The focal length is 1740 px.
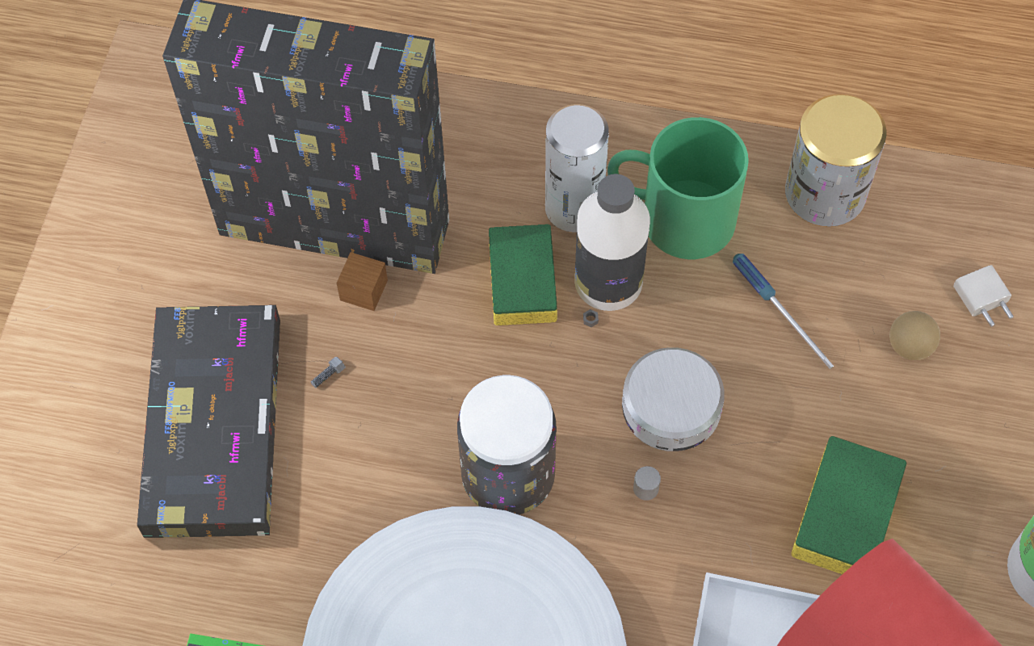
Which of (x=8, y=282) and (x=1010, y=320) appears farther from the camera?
(x=8, y=282)

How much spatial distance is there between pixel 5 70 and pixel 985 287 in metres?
1.62

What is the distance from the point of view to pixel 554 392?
1.50m

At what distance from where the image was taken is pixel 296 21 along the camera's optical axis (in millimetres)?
1344

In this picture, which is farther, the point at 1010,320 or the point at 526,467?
the point at 1010,320

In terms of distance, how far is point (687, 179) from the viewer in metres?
1.59

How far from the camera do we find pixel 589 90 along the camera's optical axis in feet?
8.40

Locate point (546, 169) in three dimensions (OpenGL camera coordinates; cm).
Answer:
(2.6, 13.3, -151.3)

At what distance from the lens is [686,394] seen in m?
1.46

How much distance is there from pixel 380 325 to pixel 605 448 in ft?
0.75

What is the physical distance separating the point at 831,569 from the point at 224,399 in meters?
0.52

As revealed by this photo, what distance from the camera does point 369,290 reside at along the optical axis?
151.0 centimetres

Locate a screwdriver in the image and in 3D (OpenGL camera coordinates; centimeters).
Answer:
[770,295], at (22.3, 2.4, -153.0)

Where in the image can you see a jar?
[507, 444]

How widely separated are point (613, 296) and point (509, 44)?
116.1 cm

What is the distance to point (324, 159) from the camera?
1418 millimetres

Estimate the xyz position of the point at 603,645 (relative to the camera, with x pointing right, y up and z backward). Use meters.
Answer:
(0.068, -0.256, -1.379)

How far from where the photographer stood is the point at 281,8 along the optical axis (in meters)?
2.63

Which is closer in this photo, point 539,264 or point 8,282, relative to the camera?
point 539,264
